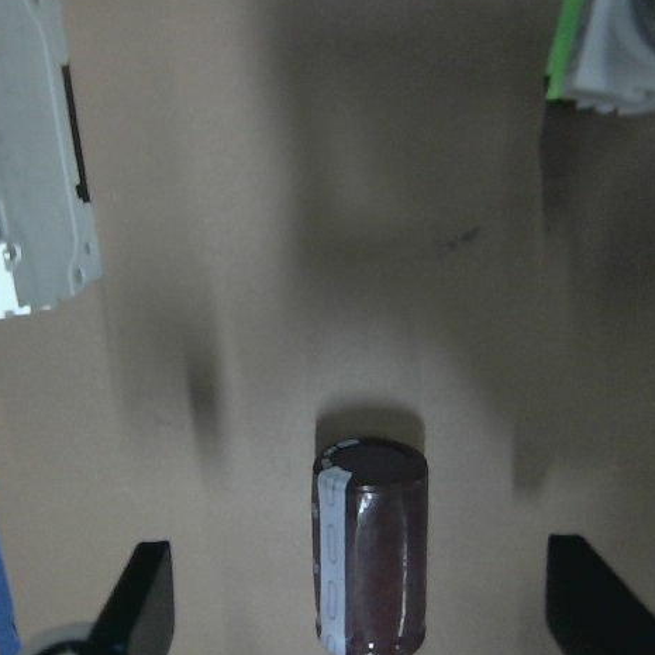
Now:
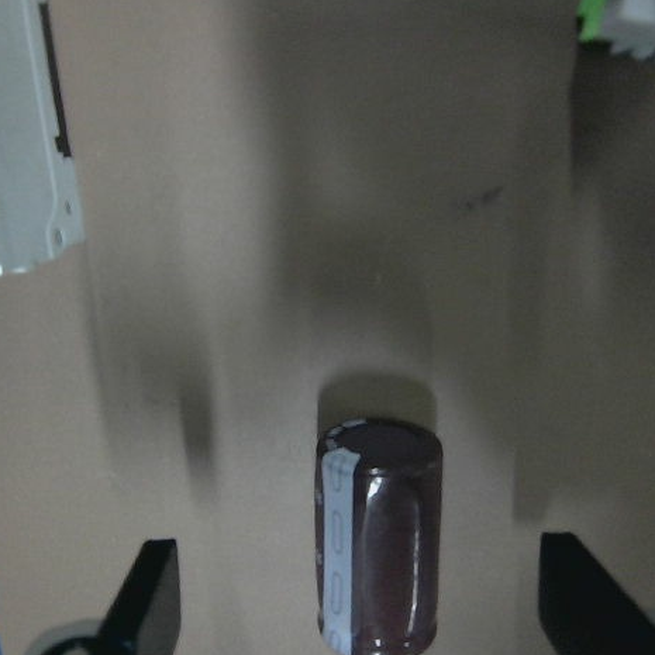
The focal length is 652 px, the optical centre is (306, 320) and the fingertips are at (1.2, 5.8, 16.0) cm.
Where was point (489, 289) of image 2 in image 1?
[471, 319]
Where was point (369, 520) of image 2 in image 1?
[360, 533]
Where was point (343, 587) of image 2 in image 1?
[337, 594]
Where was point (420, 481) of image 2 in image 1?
[407, 496]
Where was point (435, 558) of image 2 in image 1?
[423, 565]
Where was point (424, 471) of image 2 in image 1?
[411, 487]
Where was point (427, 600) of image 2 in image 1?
[416, 606]
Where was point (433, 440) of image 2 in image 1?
[420, 458]
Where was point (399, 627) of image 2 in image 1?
[389, 631]
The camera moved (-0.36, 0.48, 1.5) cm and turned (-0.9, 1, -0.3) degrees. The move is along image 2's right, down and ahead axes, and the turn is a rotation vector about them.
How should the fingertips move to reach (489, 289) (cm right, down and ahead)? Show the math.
In image 1: (471, 319)
Lens distortion: small
Without the rotation = (471, 319) rotated by (0.9, -1, 0.3) degrees = (459, 310)
Shift in x = 459 - 489 = -30 px
Pixels from centre = 459 - 306 = 153 px
Depth = (focal length * move right - pixels from centre * move ahead) / shift = (652 * (-0.36) - 153 * 1.5) / (-30) = (-234.72 - 229.5) / (-30) = -464.22 / (-30) = 15.5 cm
Right of the camera = (x - centre x) * depth / focal length = (489 - 306) * 15.5 / 652 = 4.4 cm
Down from the camera = (y - centre y) * depth / focal length = (289 - 320) * 15.5 / 652 = -0.7 cm
From the fingertips = (right, down, depth) - fingertips = (4.4, -0.7, 15.5) - (1.2, 5.8, 16.0) = (3.2, -6.5, -0.5) cm
If I closed now, would that point be between the fingertips? no
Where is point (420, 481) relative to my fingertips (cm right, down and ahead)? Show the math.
In image 1: (407, 496)
Lens distortion: small
Without the rotation = (407, 496) rotated by (0.9, -1, 0.3) degrees = (394, 485)
Shift in x = 394 - 420 = -26 px
Pixels from centre = 394 - 306 = 88 px
Depth = (focal length * move right - pixels from centre * move ahead) / shift = (652 * (-0.36) - 88 * 1.5) / (-26) = (-234.72 - 132) / (-26) = -366.72 / (-26) = 14.1 cm
Right of the camera = (x - centre x) * depth / focal length = (420 - 306) * 14.1 / 652 = 2.5 cm
Down from the camera = (y - centre y) * depth / focal length = (481 - 320) * 14.1 / 652 = 3.5 cm
From the fingertips = (right, down, depth) - fingertips = (2.5, 3.5, 14.1) - (1.2, 5.8, 16.0) = (1.3, -2.3, -1.9) cm
If I closed now, would that point be between the fingertips? no
